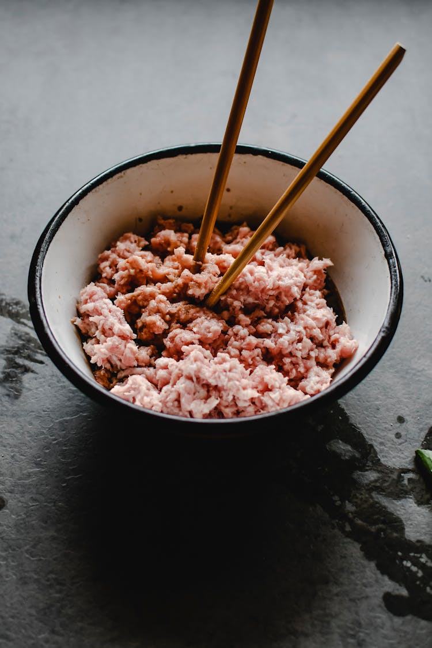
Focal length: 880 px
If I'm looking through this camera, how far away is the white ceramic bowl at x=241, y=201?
Roughly 48.1 cm from the viewpoint.

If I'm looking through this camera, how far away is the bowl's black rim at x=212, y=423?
Roughly 37.8 cm from the viewpoint.

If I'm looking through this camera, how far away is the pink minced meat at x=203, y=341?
Roughly 42.1 cm from the viewpoint.

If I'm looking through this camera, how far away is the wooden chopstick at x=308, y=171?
Roughly 38.6 cm from the viewpoint.

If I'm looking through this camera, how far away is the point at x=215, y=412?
Roughly 40.0 cm from the viewpoint.

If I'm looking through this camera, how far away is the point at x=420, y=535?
Roughly 44.8 cm from the viewpoint.

